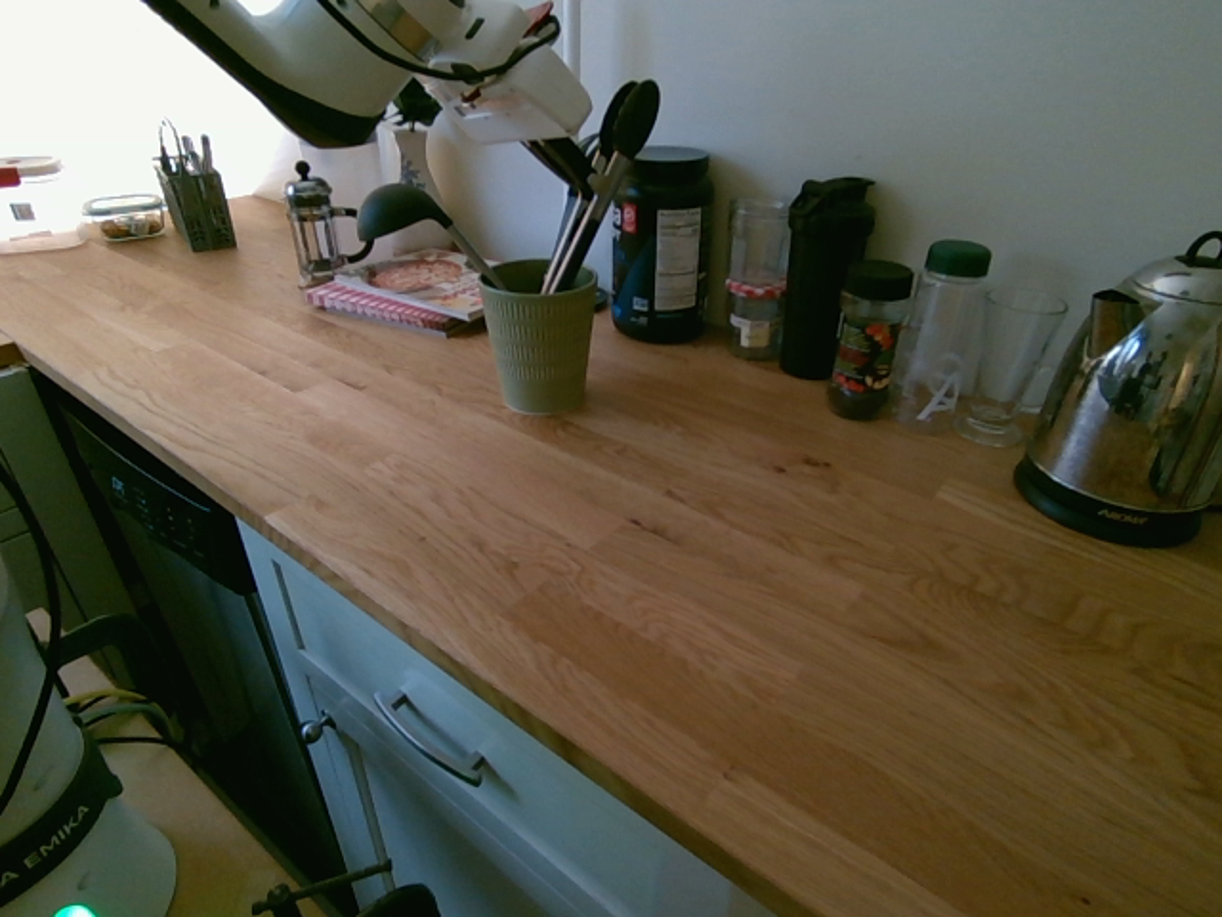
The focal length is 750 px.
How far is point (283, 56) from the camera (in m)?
0.520
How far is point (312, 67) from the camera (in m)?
0.531
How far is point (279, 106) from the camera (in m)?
0.535
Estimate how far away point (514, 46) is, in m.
0.610
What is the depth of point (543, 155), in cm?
74.7
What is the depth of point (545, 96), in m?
0.626
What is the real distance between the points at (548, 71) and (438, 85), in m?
0.104
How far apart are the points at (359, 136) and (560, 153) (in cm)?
21.6
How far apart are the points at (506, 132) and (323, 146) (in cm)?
20.6
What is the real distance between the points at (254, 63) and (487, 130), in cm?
27.9
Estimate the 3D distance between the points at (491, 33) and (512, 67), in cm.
2.9
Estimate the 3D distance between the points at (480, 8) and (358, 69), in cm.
14.9
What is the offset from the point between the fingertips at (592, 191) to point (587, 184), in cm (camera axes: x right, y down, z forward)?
-0.5, -0.2, -1.7
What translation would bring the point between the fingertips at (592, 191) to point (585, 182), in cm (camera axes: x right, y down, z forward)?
-0.7, -0.3, -2.0
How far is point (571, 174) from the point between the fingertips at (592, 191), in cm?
4.0
